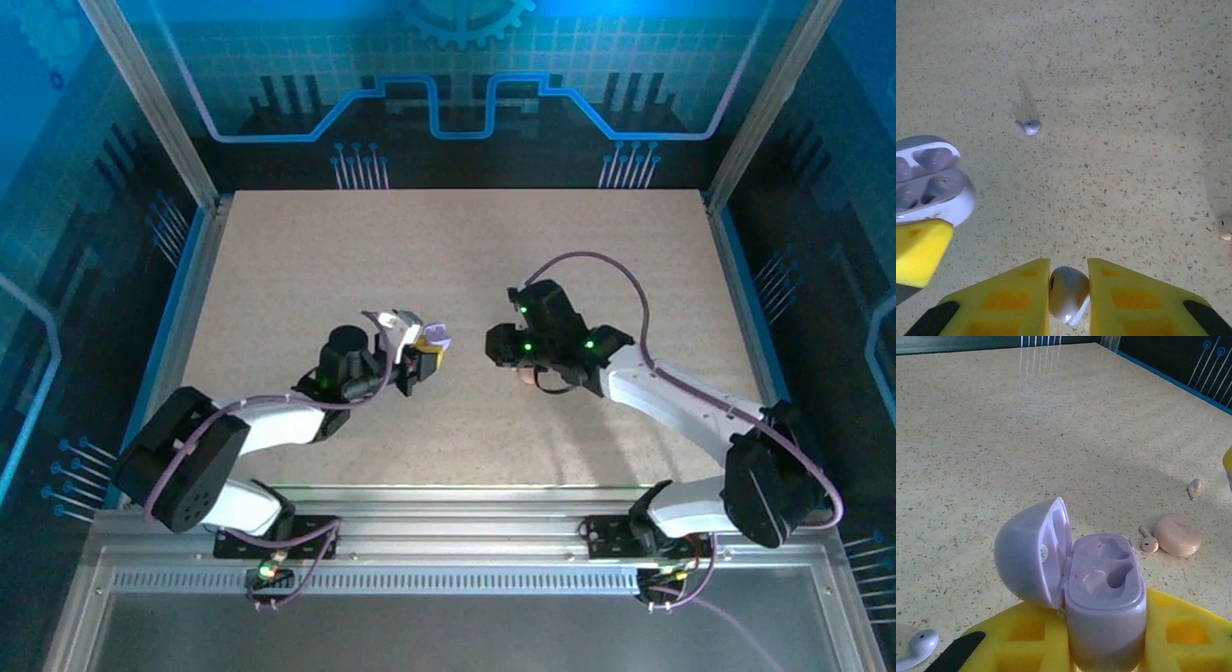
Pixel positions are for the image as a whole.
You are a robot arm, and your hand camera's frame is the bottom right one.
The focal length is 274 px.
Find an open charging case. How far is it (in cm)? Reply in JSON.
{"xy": [1105, 620], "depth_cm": 5.9}
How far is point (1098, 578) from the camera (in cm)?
7.5
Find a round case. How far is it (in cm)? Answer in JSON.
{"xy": [1178, 534], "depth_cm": 26.5}
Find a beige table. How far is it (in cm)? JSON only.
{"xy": [985, 420], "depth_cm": 35.4}
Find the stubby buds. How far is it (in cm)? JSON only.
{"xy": [1148, 543], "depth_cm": 26.3}
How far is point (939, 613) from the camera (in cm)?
18.5
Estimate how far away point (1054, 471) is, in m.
0.32
